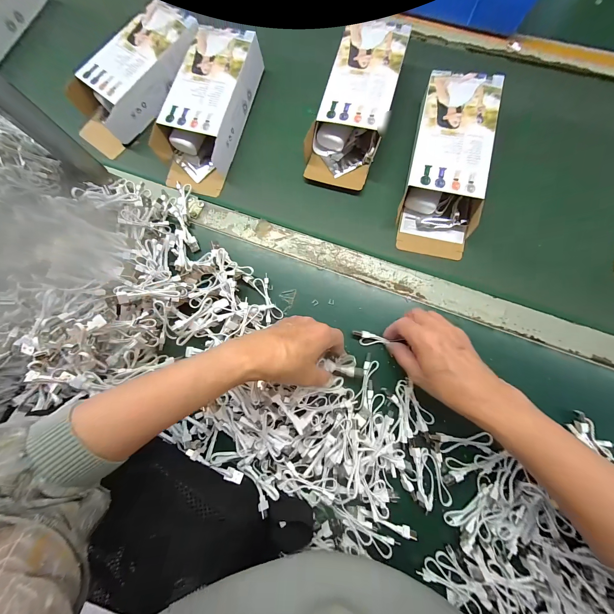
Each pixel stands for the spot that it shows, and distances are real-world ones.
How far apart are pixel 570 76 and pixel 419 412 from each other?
0.568m

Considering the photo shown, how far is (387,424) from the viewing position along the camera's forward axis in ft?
1.005

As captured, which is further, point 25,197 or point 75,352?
point 25,197

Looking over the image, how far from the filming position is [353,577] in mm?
242

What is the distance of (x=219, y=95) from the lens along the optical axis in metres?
0.383

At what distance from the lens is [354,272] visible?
37.5 centimetres

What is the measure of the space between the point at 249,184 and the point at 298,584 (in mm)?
484

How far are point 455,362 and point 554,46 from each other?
57.4 cm

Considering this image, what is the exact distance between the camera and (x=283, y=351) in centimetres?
23.4

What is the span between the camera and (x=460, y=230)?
1.227 ft

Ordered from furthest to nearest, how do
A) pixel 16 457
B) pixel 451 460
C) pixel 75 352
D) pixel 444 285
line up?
pixel 444 285 → pixel 451 460 → pixel 75 352 → pixel 16 457

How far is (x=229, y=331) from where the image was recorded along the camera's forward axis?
331 mm

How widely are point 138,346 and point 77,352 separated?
0.067 meters

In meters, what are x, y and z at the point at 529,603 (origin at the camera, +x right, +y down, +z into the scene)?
(0.236, 0.315, 0.276)

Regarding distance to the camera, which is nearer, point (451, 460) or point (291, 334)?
point (291, 334)

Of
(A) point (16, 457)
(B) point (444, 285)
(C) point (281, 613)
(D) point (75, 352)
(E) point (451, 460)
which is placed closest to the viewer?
(A) point (16, 457)

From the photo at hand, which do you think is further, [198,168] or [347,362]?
[198,168]

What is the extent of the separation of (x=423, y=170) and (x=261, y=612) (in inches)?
19.10

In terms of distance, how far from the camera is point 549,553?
277mm

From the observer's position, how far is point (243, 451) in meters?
0.314

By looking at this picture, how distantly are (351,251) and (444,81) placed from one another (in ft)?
0.886

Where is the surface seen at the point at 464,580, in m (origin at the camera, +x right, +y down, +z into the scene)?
(0.174, 0.303, 0.288)

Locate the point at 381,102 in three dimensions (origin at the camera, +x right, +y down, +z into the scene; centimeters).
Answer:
(10.5, -28.8, 36.6)
